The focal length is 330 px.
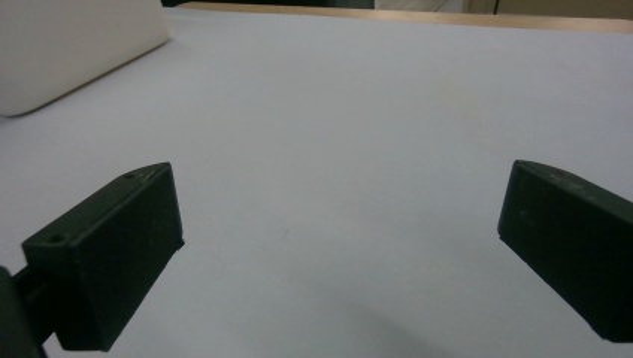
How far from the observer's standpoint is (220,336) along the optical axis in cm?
14.6

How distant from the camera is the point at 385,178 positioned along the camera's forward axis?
0.671 feet

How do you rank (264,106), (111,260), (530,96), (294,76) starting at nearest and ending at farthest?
(111,260), (530,96), (264,106), (294,76)

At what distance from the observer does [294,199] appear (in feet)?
0.664

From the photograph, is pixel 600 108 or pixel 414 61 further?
pixel 414 61

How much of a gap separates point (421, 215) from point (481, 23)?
330mm

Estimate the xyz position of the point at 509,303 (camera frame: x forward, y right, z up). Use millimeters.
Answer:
(137, 83, -53)

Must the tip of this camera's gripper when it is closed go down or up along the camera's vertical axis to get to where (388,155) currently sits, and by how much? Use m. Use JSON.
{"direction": "up", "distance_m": 0.022}

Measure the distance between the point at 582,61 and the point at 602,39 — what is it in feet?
0.177

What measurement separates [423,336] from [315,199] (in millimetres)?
96

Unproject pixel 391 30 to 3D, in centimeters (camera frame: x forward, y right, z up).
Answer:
(38.8, 9.1, 17.8)

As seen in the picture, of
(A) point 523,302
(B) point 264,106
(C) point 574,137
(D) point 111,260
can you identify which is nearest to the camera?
(D) point 111,260

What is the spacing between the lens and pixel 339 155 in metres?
0.227

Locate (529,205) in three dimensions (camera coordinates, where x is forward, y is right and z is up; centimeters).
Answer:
(8.0, 5.3, -0.7)

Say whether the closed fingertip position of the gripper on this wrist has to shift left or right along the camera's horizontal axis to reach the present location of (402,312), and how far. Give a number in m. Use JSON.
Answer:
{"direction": "right", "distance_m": 0.029}

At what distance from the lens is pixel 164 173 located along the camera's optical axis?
82 mm

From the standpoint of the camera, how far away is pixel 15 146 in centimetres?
30.5

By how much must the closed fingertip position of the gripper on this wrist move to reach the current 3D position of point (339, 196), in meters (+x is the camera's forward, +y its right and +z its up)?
(0.087, 0.006, -0.004)

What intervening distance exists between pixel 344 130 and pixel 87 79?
13.40 inches

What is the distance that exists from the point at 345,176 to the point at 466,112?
0.109 metres

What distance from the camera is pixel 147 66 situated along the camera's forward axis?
1.362ft

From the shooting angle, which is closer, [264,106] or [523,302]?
[523,302]

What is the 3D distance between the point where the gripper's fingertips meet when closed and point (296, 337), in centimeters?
7.1

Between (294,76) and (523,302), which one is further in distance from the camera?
(294,76)

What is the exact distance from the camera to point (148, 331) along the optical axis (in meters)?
0.152

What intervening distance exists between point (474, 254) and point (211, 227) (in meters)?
0.145

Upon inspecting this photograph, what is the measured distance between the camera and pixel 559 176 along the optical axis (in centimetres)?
7.7
